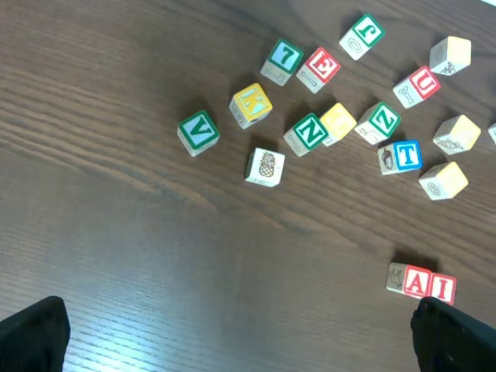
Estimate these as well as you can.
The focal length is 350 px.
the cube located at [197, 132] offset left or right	left 3.7cm
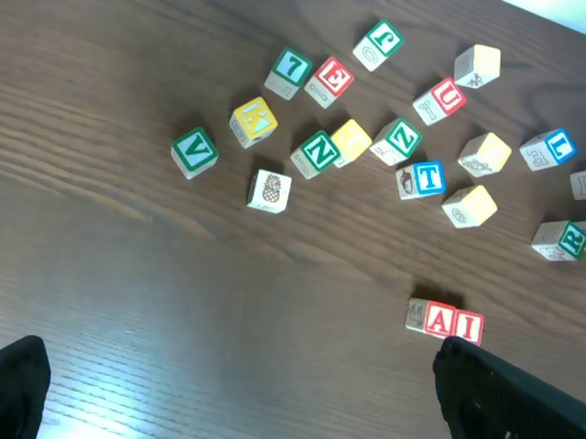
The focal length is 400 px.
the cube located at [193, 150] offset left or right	left 3.7cm
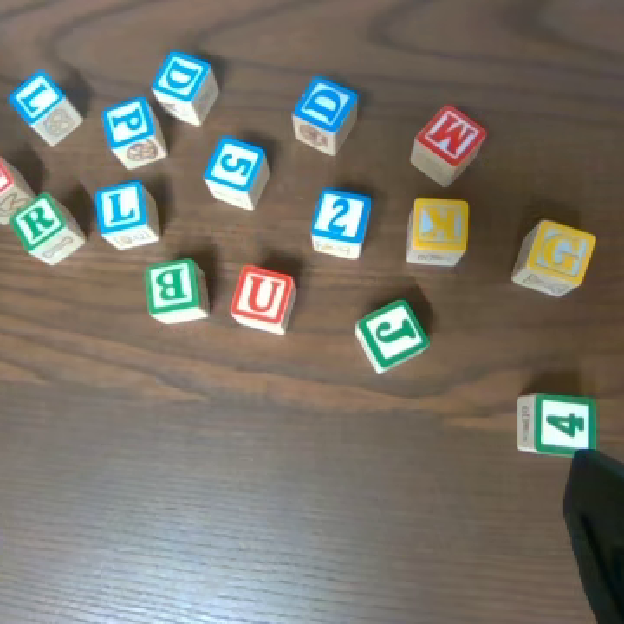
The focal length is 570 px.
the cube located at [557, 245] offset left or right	right 16.0cm
